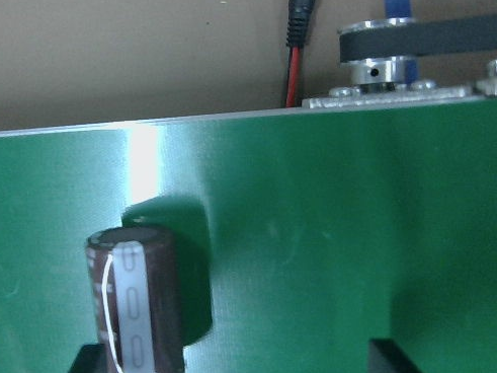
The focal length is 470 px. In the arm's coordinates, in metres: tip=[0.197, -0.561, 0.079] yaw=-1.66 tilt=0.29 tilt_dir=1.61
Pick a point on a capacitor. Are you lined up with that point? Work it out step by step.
Capacitor: at (133, 272)
Spot straight below the gripper: (242, 337)
Gap right in the image ≈ -0.032 m
Gap up in the image ≈ 0.030 m
Image right, in the arm's axes = (cos(yaw), sin(yaw)) = (cos(-1.66), sin(-1.66)) = (-0.089, -0.996)
Image up, in the arm's axes = (-sin(yaw), cos(yaw)) = (0.996, -0.089)
Move = gap right × image right + gap up × image up = -0.032 × (-0.089, -0.996) + 0.030 × (0.996, -0.089) = (0.033, 0.029) m
New position = tip + move = (0.197, -0.561) + (0.033, 0.029) = (0.230, -0.532) m
Distance to move = √(0.033² + 0.029²) = 0.044 m
Lined up (within 0.02 m)? 0.044 ≥ 0.02, so no
